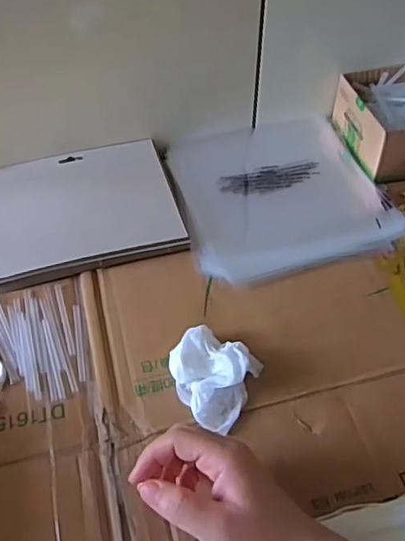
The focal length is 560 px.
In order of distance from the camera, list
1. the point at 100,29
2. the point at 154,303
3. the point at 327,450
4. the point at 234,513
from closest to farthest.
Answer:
the point at 234,513
the point at 327,450
the point at 154,303
the point at 100,29

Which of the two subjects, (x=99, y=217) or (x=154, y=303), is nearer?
(x=154, y=303)

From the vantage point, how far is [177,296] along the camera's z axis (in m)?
0.54

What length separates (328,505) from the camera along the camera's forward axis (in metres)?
0.42

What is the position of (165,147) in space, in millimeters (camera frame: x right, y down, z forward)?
(-46, -151, 680)

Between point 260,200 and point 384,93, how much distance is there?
8.09 inches

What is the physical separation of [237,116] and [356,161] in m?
0.16

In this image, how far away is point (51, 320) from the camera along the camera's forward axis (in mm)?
518

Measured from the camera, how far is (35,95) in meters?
0.66

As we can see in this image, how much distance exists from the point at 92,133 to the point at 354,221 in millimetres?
337

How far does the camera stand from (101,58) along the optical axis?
2.192 feet

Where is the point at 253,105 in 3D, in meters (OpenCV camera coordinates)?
(0.063, -0.204, 0.683)

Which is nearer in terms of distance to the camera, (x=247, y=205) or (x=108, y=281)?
(x=108, y=281)

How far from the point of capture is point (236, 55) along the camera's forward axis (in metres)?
0.67

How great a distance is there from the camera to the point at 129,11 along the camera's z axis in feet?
2.15

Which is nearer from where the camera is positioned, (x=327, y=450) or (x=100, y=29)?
(x=327, y=450)

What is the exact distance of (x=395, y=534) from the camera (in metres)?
0.39

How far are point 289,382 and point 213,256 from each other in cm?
15.0

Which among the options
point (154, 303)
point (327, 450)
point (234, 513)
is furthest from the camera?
point (154, 303)

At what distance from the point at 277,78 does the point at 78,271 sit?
34.7 cm

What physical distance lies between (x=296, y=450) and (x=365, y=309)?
158 millimetres

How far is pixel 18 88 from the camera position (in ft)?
2.13

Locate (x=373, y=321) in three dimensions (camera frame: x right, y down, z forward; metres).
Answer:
(0.158, 0.047, 0.524)
